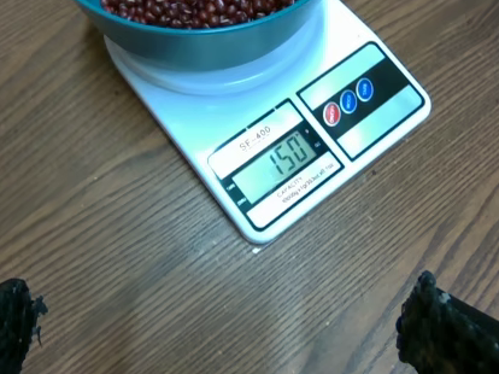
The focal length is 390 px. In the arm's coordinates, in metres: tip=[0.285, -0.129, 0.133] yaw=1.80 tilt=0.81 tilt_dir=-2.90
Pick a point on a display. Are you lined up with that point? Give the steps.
Display: at (288, 157)
Where the gripper would land, going straight down: (227, 306)
Gap right in the image ~ 0.037 m
Gap up in the image ~ 0.086 m
Image right, in the arm's axes = (cos(yaw), sin(yaw)) = (cos(1.80), sin(1.80)) = (-0.227, 0.974)
Image up, in the arm's axes = (-sin(yaw), cos(yaw)) = (-0.974, -0.227)
Move = gap right * image right + gap up * image up = 0.037 * (-0.227, 0.974) + 0.086 * (-0.974, -0.227) = (-0.092, 0.017) m
New position = tip + move = (0.285, -0.129) + (-0.092, 0.017) = (0.193, -0.112) m
Distance to move = sqrt((-0.092)**2 + 0.017**2) = 0.094 m
Lined up (within 0.02 m)? 0.094 >= 0.02, so no
